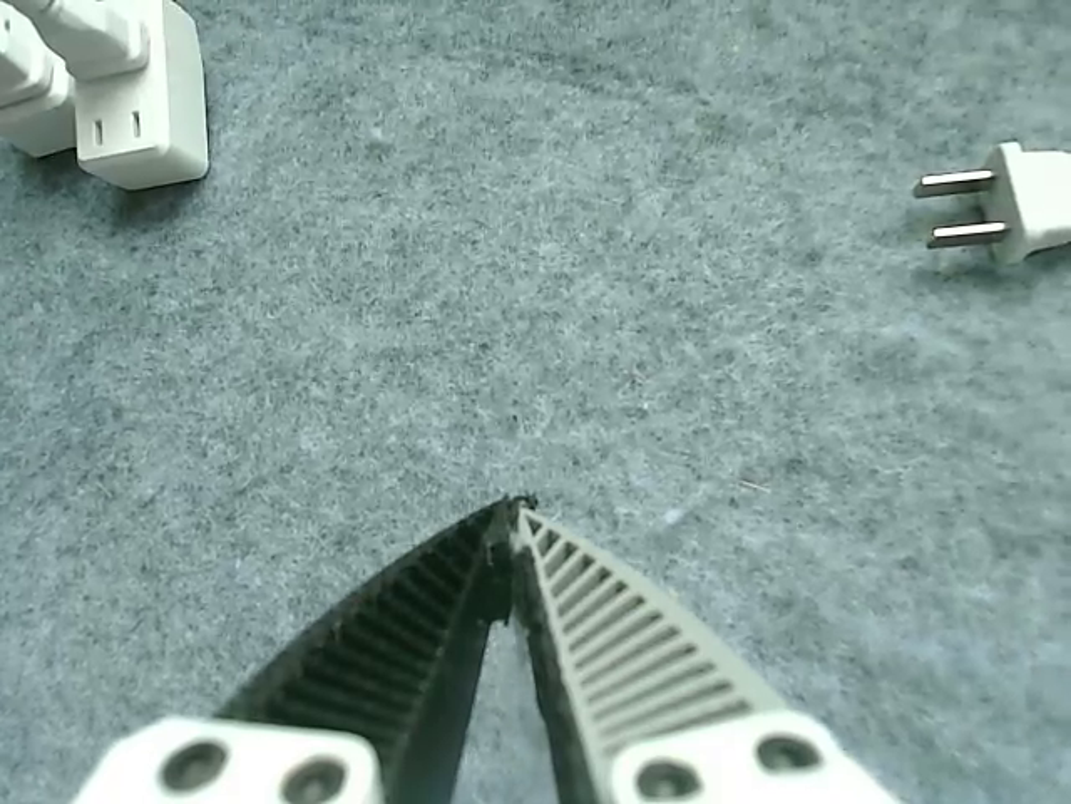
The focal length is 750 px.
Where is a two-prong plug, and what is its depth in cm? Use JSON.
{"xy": [1004, 200], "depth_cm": 15.7}
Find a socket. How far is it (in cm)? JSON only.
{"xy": [143, 109], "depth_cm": 20.2}
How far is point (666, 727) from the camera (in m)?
0.08
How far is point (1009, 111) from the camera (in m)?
0.17
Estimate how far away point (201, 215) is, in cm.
21.5
